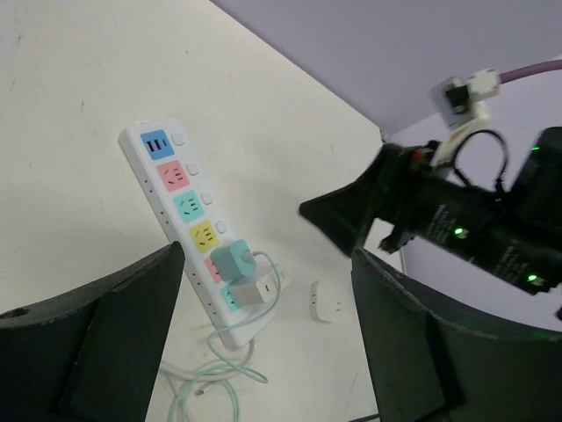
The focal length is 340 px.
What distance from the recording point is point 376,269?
0.116 metres

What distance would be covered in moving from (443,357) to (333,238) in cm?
24.6

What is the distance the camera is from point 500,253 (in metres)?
0.256

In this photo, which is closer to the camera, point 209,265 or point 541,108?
point 209,265

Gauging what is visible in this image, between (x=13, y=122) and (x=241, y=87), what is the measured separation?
35.1 cm

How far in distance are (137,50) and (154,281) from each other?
0.453 metres

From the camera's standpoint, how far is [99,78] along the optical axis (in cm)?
41.6

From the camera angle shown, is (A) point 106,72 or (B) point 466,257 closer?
(B) point 466,257

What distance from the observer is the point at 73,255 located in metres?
0.345

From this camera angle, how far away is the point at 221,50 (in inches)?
23.06

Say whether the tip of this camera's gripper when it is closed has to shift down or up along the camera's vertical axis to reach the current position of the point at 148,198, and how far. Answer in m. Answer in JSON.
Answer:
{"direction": "up", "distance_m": 0.036}

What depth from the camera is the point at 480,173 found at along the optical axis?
32.37 inches

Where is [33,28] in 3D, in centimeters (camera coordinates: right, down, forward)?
(-27.3, -20.5, 37.8)

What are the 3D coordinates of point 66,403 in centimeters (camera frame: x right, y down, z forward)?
(-4.6, 4.1, 7.3)

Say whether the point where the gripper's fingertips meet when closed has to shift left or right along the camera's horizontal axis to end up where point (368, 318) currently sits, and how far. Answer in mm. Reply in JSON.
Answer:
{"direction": "right", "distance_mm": 38}

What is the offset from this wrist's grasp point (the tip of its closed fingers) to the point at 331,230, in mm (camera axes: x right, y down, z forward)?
(53, -2, 164)

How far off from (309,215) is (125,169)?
234 millimetres

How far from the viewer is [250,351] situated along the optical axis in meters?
0.464

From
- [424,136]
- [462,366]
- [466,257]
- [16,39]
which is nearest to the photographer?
[462,366]

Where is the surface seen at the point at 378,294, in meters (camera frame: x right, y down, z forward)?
(0.032, 0.027, 0.112)

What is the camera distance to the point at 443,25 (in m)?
0.664

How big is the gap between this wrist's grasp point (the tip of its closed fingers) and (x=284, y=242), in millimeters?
421

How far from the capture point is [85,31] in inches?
16.54

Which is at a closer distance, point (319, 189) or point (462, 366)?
point (462, 366)

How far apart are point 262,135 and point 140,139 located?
0.804 feet

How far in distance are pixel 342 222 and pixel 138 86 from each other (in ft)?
1.097

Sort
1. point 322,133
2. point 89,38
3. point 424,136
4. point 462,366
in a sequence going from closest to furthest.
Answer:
point 462,366
point 89,38
point 322,133
point 424,136
